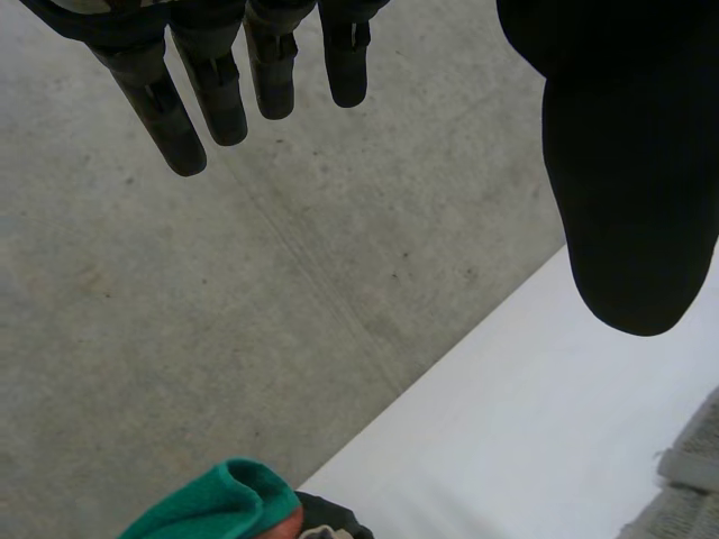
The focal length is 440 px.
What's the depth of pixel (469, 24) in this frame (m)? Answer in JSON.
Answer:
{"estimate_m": 0.79}
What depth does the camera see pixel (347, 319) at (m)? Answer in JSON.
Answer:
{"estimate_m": 0.68}
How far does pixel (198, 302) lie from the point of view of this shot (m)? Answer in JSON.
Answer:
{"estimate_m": 0.62}
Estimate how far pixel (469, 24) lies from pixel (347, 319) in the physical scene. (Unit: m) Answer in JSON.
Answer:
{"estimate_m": 0.57}
